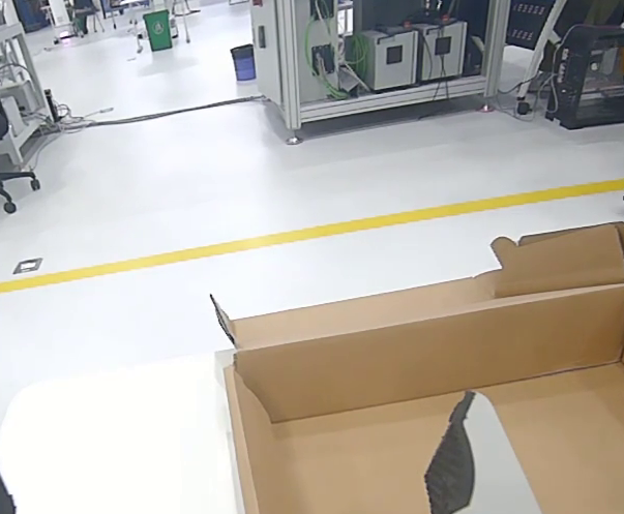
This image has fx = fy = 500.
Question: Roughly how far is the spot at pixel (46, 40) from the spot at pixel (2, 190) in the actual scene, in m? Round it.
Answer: 4.58 meters.

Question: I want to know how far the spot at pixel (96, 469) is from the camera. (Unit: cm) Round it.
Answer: 35 centimeters.

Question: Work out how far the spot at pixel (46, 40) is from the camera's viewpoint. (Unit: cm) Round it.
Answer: 636 centimeters.

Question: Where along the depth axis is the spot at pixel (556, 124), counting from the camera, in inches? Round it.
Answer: 122 inches.

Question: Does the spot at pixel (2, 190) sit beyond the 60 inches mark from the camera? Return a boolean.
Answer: True

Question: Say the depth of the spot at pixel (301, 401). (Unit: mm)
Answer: 388 millimeters.

